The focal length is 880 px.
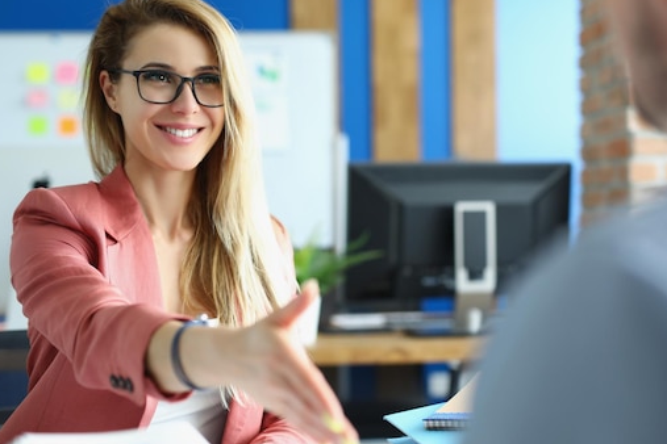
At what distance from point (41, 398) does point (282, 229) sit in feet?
1.80

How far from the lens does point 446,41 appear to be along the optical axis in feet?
15.9

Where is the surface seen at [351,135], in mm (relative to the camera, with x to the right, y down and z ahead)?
(100, -467, 4789)

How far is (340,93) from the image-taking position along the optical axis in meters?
4.77

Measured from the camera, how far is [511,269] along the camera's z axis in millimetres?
2699

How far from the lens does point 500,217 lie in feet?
8.65

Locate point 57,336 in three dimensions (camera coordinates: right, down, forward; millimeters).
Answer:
(-316, 132, 1013)

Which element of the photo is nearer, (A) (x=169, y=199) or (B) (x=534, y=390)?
(B) (x=534, y=390)

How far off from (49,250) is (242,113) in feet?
1.38

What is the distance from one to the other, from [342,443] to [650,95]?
1.18ft

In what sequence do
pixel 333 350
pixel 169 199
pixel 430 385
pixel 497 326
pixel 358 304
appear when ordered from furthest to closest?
pixel 430 385, pixel 358 304, pixel 333 350, pixel 169 199, pixel 497 326

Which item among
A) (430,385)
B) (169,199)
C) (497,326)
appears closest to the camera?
(497,326)

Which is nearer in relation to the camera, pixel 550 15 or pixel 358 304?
pixel 358 304

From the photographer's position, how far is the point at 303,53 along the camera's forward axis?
15.0ft

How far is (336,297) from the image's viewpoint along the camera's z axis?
285 cm

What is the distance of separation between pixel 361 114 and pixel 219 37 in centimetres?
340

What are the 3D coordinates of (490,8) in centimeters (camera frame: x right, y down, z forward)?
(85, -117, 482)

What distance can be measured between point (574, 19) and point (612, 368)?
191 inches

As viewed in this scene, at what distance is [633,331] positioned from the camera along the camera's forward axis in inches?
11.7

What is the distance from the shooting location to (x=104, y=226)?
134 cm

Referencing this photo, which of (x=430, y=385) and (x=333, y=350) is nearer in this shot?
(x=333, y=350)

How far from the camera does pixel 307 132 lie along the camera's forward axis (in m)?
4.61

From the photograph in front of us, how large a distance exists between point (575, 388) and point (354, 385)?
4186mm
